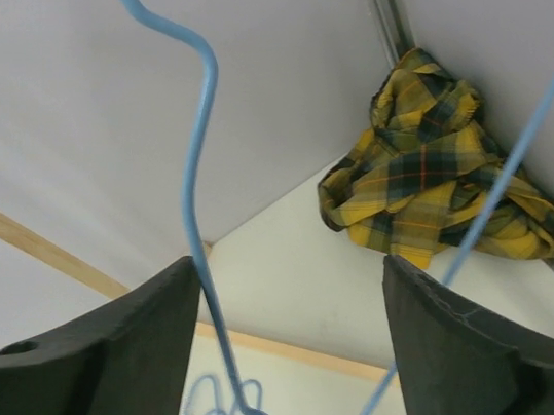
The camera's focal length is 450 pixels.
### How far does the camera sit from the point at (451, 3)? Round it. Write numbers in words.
forty-five centimetres

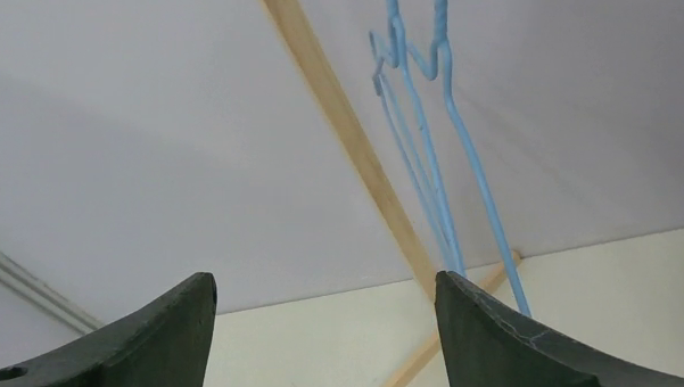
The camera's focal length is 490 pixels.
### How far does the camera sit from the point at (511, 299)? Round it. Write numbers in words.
sixty-five centimetres

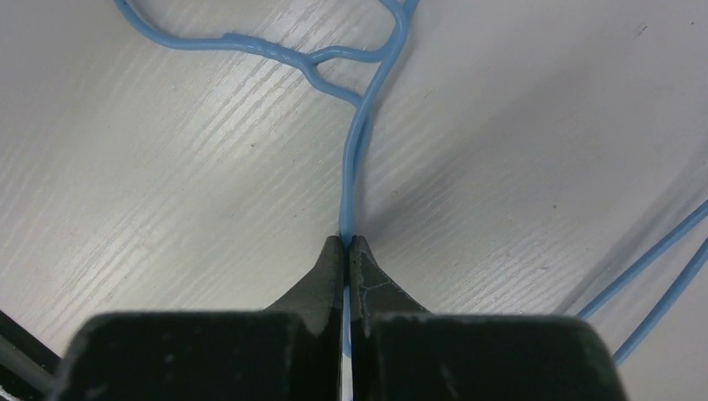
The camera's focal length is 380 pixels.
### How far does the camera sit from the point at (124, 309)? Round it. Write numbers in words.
eighteen centimetres

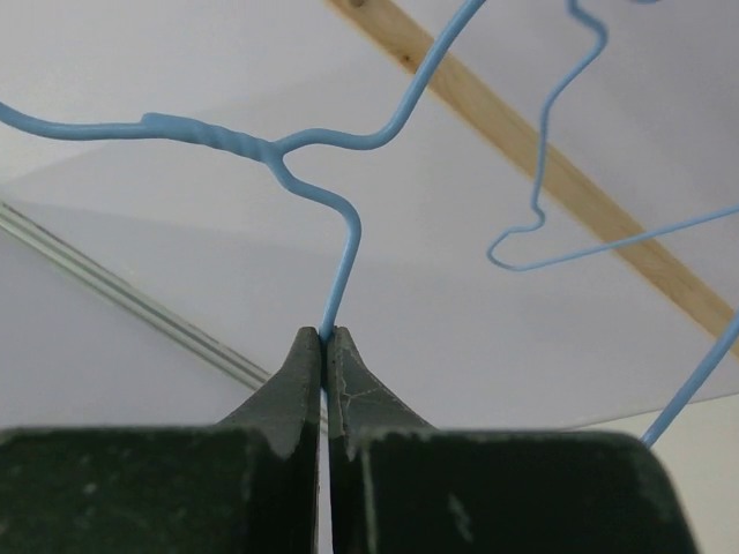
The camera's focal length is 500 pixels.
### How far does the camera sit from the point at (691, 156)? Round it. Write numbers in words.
forty-one centimetres

